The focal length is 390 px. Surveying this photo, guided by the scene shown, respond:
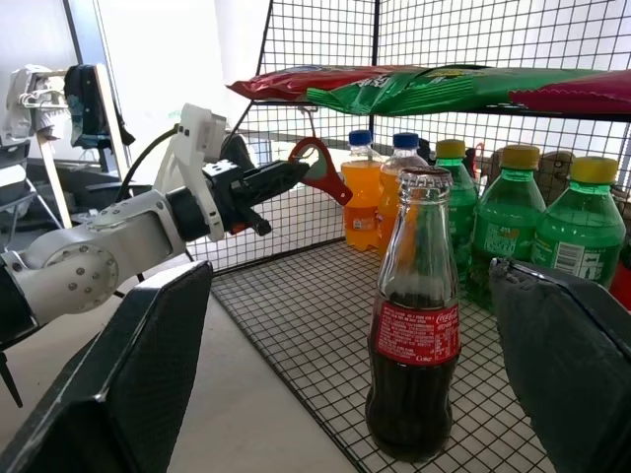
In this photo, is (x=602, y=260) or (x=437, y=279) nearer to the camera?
(x=437, y=279)

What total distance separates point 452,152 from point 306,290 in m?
0.212

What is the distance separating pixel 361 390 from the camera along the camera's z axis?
0.993 ft

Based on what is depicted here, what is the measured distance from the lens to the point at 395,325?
0.714ft

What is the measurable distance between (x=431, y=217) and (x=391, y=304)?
0.053 metres

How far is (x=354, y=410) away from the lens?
285mm

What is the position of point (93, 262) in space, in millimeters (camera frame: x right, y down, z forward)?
(-155, 20, 271)

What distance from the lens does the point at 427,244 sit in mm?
213

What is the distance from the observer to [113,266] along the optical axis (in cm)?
28.4

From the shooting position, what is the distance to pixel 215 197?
31.9 cm

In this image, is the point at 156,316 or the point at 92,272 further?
the point at 92,272

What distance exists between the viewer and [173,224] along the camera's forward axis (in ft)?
0.994

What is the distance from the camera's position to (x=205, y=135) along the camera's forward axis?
11.83 inches

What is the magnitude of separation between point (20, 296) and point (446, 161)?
0.370 metres

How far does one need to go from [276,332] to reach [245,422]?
101 millimetres

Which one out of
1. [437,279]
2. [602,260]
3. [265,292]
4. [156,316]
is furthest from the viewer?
[265,292]

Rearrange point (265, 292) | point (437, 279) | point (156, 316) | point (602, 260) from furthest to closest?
point (265, 292), point (602, 260), point (437, 279), point (156, 316)

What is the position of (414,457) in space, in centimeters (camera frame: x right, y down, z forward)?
(6.2, 13.9, 23.8)

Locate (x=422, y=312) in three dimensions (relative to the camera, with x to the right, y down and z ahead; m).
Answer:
(0.059, 0.043, 0.211)

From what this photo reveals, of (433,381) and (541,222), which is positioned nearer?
(433,381)

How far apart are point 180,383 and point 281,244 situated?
0.470m

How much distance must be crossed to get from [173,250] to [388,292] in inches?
7.18

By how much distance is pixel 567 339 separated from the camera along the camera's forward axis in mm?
68
